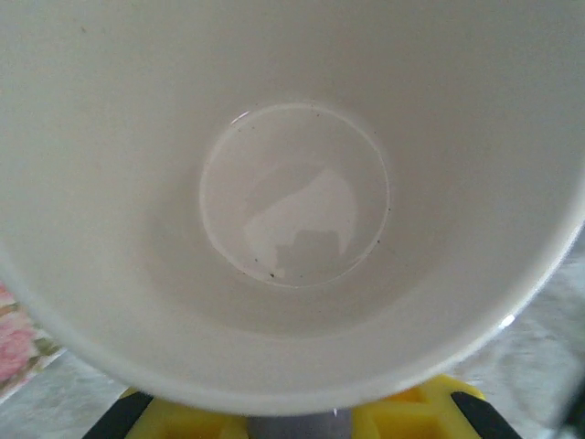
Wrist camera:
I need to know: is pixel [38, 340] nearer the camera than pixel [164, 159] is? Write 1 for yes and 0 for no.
0
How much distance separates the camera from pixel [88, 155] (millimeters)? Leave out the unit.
77
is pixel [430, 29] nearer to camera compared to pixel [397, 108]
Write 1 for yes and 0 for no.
1
